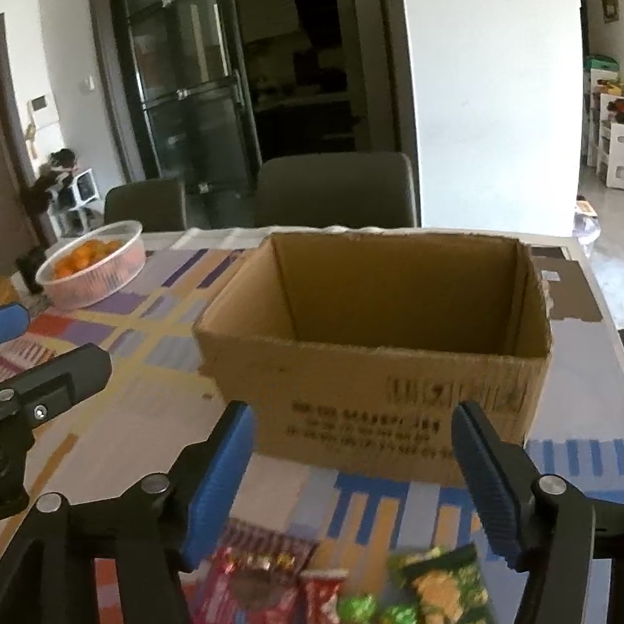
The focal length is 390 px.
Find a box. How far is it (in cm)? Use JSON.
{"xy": [317, 350], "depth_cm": 22.2}
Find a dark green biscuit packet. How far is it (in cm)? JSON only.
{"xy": [447, 584], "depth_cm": 20.1}
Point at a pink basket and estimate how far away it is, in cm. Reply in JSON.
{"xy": [88, 287], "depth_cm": 59.3}
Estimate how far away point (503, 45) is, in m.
1.008
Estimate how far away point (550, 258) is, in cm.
55.9
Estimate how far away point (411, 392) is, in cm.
22.4
